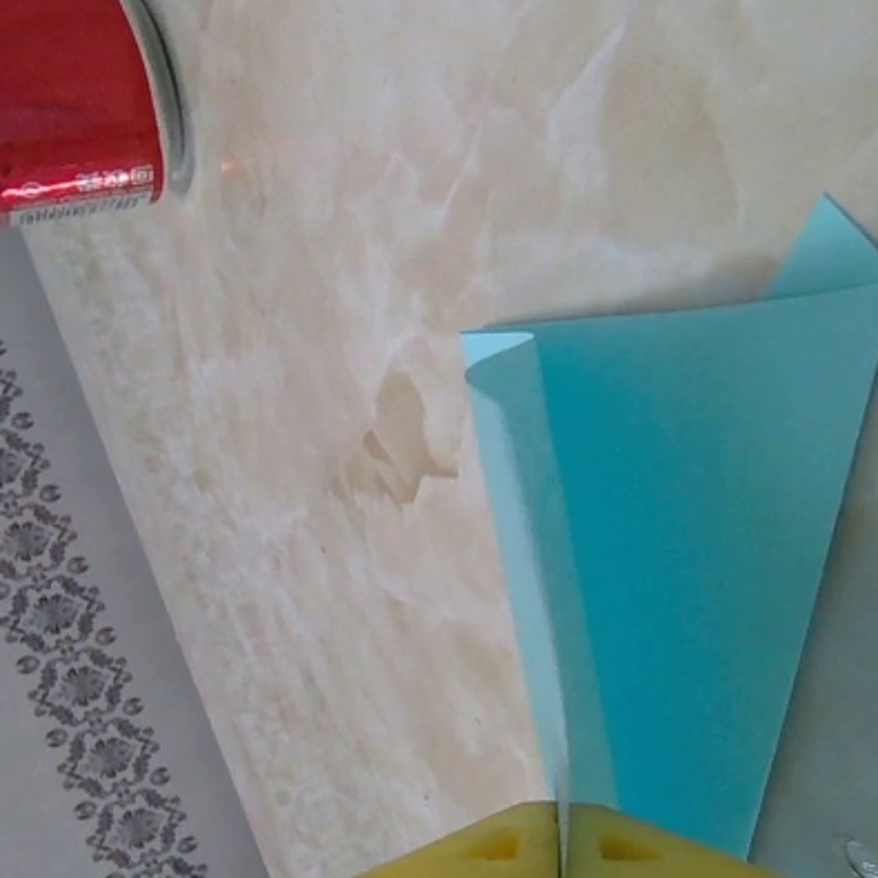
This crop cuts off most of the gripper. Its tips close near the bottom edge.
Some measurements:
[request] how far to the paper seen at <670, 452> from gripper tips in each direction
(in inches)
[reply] Should be 0.6 inches to the right, 1.3 inches up and 1.3 inches forward.
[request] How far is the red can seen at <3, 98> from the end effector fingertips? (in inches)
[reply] About 9.2 inches.
